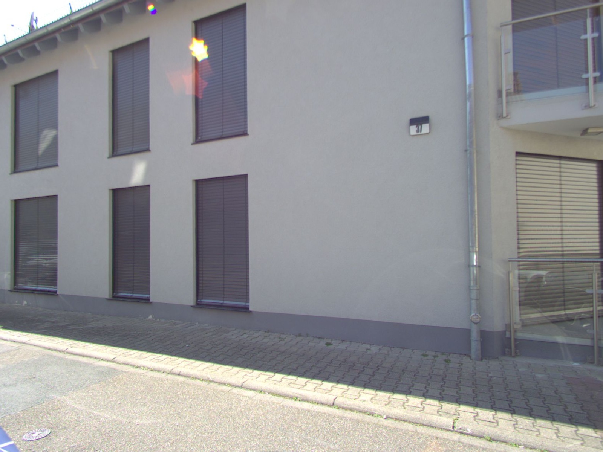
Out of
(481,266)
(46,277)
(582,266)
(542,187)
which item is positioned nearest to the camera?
(481,266)

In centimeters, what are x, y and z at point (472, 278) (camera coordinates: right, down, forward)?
(212, 63, 487)

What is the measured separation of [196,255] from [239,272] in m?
1.02

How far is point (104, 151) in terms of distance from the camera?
25.0ft

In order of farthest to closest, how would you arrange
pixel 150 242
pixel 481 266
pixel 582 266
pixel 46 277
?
pixel 46 277, pixel 150 242, pixel 582 266, pixel 481 266

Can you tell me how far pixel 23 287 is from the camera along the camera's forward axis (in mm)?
8841

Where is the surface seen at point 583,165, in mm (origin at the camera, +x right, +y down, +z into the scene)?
(3986, -841, 5667)

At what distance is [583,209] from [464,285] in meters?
2.33

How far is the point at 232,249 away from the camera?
6400 millimetres

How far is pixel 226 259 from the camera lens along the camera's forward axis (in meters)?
6.44

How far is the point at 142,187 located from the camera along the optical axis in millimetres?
7277

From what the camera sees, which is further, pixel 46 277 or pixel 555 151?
pixel 46 277

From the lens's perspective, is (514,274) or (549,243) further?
(549,243)

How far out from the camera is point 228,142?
6348 mm

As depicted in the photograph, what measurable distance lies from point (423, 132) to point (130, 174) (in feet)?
17.9

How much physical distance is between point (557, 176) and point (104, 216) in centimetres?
793

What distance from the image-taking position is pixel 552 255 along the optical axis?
17.5 feet

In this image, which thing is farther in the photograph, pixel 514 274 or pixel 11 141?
pixel 11 141

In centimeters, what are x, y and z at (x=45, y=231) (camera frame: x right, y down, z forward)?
(-615, 13, 856)

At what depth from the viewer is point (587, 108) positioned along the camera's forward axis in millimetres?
4548

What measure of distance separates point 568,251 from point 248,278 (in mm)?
4662

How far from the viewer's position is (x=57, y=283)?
815 centimetres

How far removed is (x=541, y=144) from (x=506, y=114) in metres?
0.76
